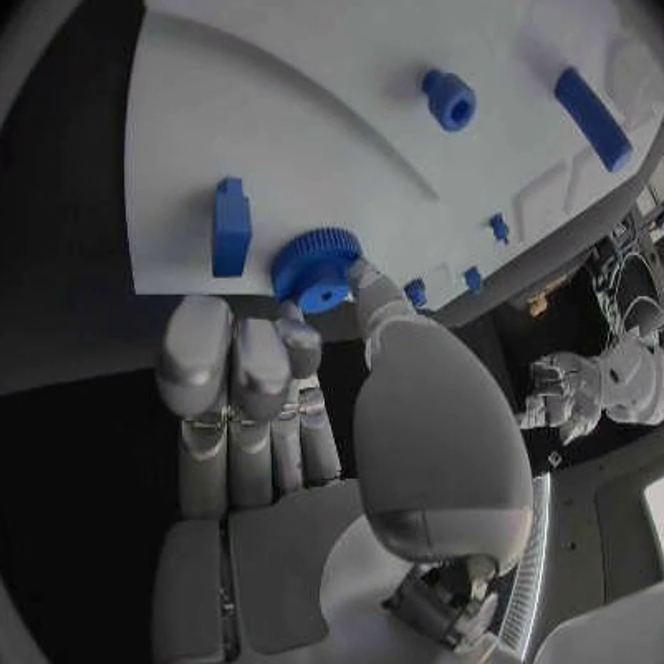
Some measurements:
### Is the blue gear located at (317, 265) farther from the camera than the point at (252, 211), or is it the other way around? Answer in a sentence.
Between the blue gear located at (317, 265) and the point at (252, 211), the more distant from the lens is the blue gear located at (317, 265).

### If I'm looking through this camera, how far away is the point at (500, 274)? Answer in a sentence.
From where the picture was taken, the point at (500, 274) is about 12.7in away.

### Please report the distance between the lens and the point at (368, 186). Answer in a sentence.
Measured from the camera, the point at (368, 186) is 4.0in away.

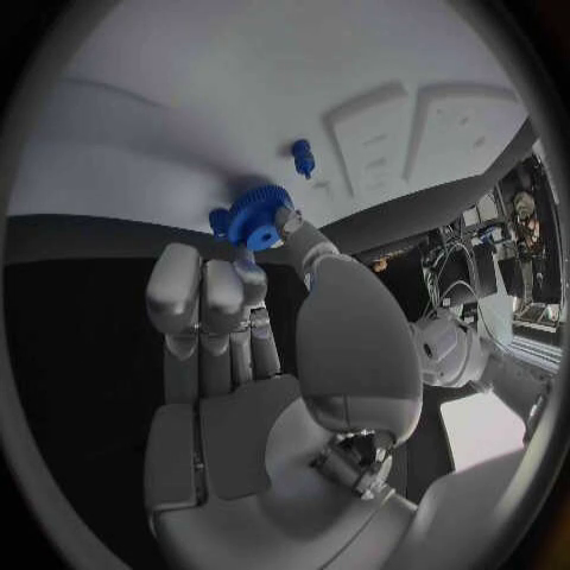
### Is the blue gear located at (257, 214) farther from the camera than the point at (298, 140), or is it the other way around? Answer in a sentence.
Between the blue gear located at (257, 214) and the point at (298, 140), the more distant from the lens is the blue gear located at (257, 214).

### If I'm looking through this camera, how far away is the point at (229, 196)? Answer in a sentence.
From where the picture was taken, the point at (229, 196) is about 5.2in away.

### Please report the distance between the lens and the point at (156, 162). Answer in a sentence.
Measured from the camera, the point at (156, 162) is 2.8in away.

